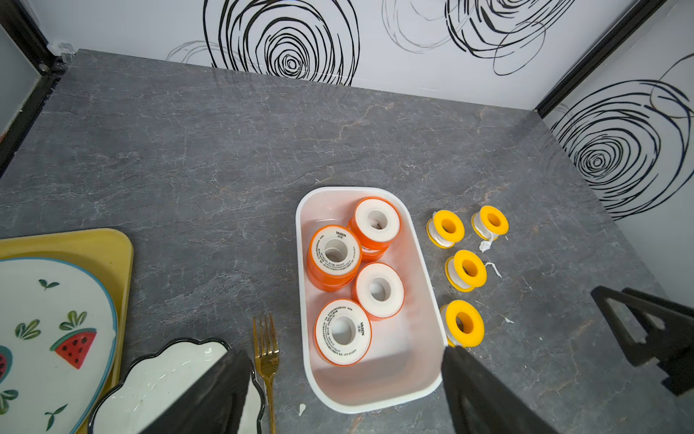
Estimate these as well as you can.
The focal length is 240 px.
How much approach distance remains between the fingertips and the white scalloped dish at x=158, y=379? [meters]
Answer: About 0.088 metres.
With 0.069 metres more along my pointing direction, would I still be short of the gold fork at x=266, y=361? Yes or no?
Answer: Yes.
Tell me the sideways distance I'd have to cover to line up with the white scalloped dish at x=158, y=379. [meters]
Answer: 0.189 metres to the left.
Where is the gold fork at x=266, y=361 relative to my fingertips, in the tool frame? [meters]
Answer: 0.091 metres to the left, then 0.176 metres down, then 0.119 metres forward.
